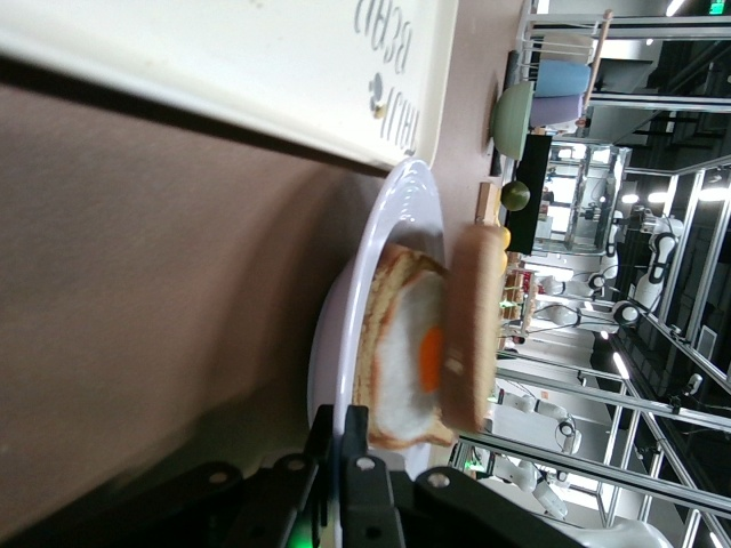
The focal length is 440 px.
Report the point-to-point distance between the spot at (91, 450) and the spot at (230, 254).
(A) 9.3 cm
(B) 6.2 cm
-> B
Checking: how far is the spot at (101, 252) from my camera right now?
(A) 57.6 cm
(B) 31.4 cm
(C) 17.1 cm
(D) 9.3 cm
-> D
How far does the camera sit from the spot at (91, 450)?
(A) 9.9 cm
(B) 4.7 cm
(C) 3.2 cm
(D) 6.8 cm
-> A
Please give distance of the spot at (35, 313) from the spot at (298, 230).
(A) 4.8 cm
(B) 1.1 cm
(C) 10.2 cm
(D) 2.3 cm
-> C
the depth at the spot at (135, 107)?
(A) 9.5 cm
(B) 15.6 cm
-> A
